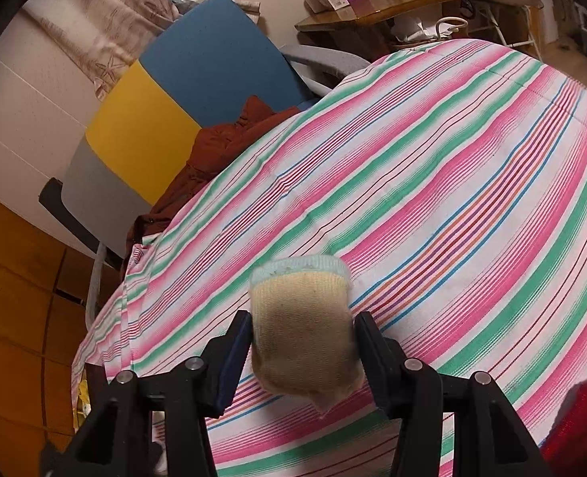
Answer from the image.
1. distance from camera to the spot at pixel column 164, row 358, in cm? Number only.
26.3
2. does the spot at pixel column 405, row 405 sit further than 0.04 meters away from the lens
Yes
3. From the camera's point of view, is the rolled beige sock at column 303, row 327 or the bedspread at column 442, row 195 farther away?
bedspread
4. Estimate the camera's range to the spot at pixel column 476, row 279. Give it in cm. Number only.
13.0
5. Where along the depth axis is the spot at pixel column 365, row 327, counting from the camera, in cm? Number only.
9.9
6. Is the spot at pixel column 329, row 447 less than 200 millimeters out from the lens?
Yes
